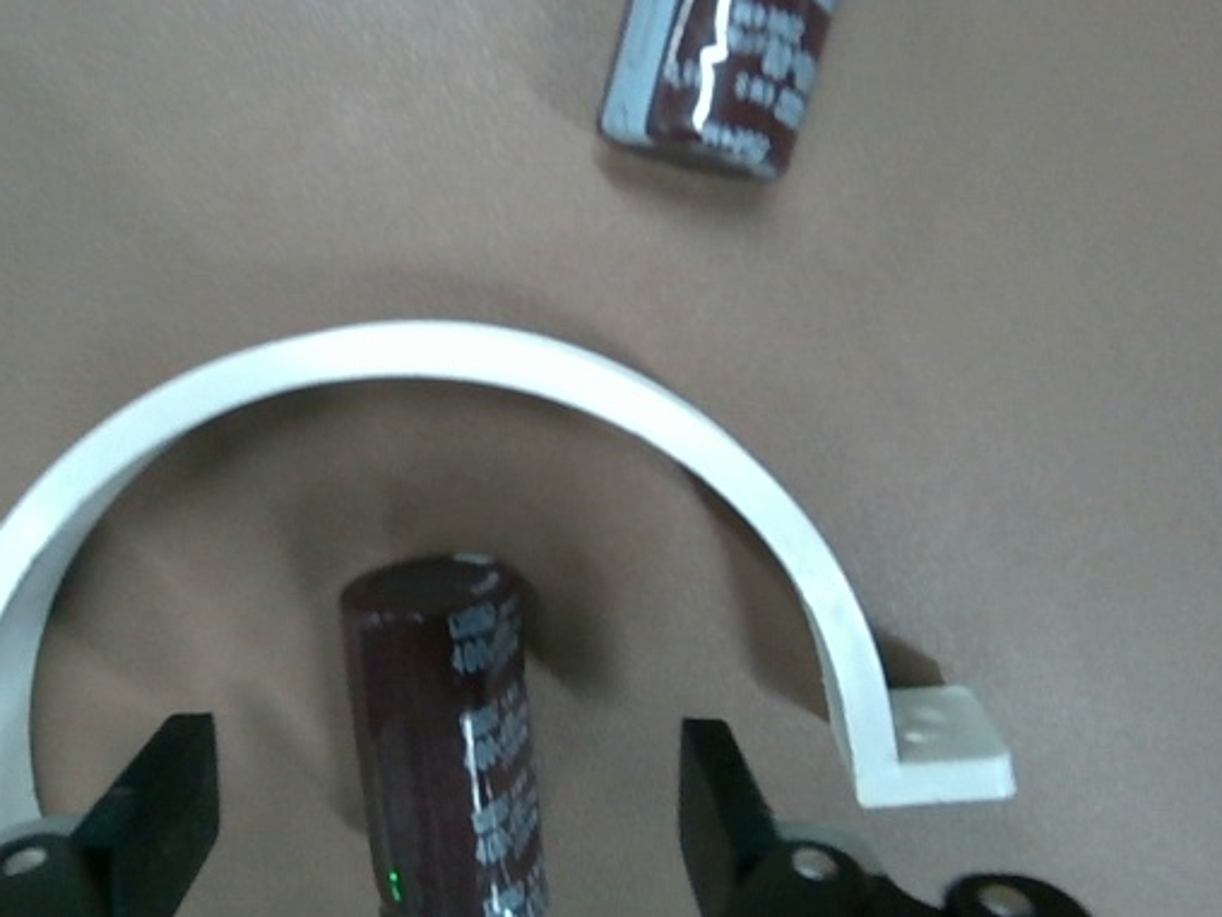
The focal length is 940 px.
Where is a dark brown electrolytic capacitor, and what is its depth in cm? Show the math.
Pixel: (451, 768)
Endpoints: (359, 763), (532, 754)
Span in pixels = √((532 − 359)² + (763 − 754)²) = 173 px
Physical span ≈ 2.9 cm
Depth = focal length × physical span ÷ span in pixels = 940 × 2.9 ÷ 173 = 15.8 cm
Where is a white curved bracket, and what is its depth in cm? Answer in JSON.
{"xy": [451, 359], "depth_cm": 14.6}
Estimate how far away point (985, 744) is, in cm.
15.4
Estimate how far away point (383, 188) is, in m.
0.157
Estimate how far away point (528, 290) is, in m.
0.160
